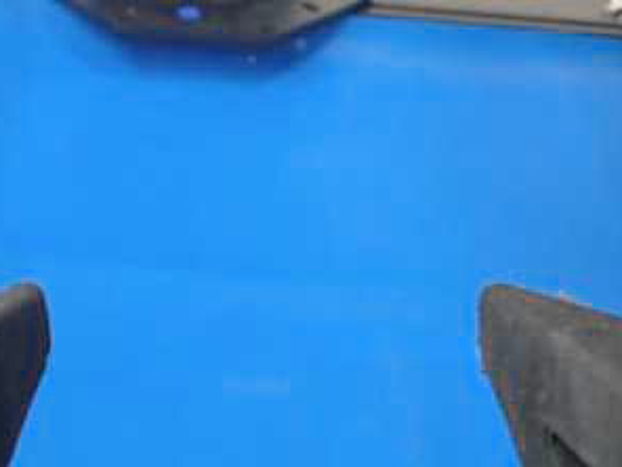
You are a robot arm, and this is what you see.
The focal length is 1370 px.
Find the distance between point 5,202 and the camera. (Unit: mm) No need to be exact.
622mm.
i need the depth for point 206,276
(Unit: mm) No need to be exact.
603mm.
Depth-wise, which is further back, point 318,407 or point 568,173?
Point 568,173.
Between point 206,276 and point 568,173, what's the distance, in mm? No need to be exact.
206mm.
